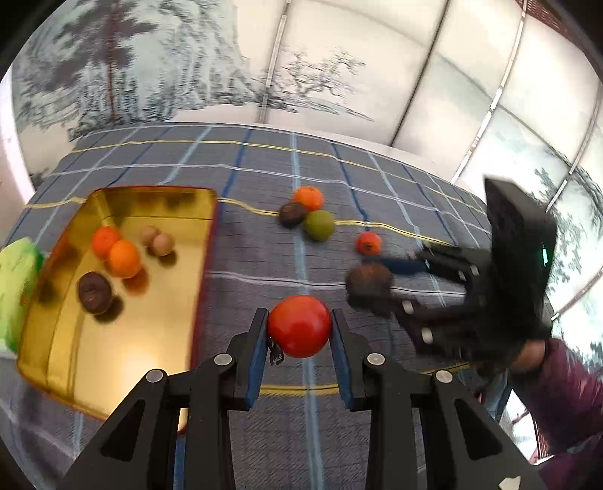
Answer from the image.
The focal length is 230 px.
(1) Is the gold-lined red tin at (113, 362) farther from the camera than the green fruit at (319, 225), or is it the other way around?
Solution: green fruit
(2) What's the camera depth reading for the small orange-red fruit at (368, 243) (mm)? Roughly is fine.
Solution: 279
(3) how wide would u say the green fruit at (319, 225) is
In mm, please. Roughly is fine.
Solution: 38
(4) Which is nearest the camera out of the blue-grey plaid cloth at (264, 170) and the red apple at (300, 326)?
Solution: red apple
